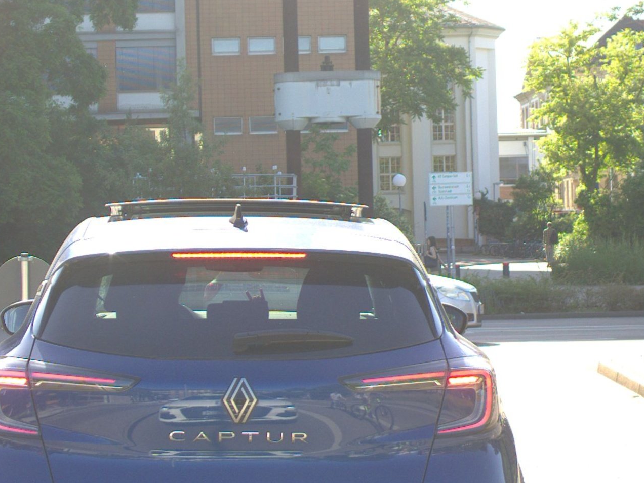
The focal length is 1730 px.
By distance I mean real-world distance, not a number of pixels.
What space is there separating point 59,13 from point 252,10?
2465 centimetres

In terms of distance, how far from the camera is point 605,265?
50.2m

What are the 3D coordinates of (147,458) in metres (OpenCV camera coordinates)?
(-0.49, 0.61, 4.88)

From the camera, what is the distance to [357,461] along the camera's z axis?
4.92m

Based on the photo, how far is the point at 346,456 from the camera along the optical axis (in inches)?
193

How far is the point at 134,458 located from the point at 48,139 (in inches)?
1914

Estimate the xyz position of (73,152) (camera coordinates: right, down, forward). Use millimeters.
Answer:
(-8800, -3117, 61186)

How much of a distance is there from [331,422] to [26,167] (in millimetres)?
51731

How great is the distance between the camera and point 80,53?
5483 cm

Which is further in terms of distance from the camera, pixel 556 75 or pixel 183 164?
pixel 556 75

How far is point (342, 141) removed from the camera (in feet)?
224

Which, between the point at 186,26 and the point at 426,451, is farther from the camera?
the point at 186,26

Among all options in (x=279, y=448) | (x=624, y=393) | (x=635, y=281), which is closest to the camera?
(x=279, y=448)

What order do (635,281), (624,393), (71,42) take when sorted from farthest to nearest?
(71,42)
(635,281)
(624,393)

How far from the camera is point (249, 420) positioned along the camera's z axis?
4.76 m

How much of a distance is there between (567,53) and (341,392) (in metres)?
75.9

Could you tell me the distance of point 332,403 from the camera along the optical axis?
16.0 ft

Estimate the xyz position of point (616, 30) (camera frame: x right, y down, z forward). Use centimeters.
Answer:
(1172, -837, 6924)

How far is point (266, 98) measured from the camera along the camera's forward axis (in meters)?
79.6

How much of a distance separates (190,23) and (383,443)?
248 feet

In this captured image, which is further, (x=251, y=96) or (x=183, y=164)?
(x=251, y=96)

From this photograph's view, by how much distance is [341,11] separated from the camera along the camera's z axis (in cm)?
7970

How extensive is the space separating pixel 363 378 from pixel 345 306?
23cm
